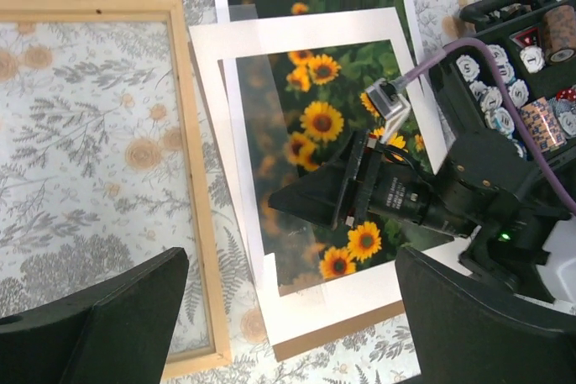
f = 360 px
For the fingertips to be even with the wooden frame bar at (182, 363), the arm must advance 0.036 m.
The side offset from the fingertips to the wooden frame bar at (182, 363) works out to 0.123 m to the left.
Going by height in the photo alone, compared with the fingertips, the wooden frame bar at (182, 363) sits lower.
